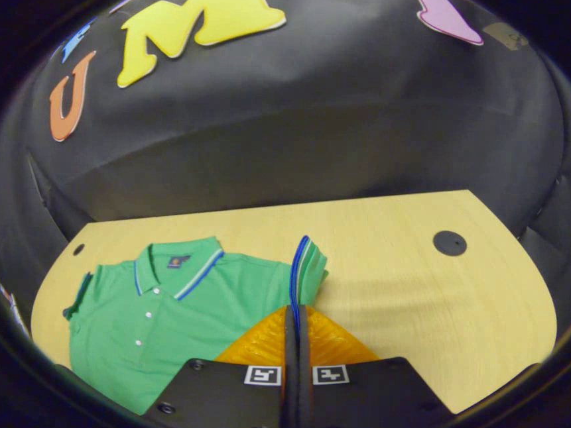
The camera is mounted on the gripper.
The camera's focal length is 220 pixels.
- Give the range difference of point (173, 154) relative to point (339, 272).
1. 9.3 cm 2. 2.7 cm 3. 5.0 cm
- 1
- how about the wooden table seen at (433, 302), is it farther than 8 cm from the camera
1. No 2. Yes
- 2
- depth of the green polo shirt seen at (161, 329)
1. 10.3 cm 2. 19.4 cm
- 2
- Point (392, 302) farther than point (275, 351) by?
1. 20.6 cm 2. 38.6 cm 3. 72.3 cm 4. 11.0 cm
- 4
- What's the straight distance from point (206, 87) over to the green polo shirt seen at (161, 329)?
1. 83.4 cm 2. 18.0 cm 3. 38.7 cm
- 3
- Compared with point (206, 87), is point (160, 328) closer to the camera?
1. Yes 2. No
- 1
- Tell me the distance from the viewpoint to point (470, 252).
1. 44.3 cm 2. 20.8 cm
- 2
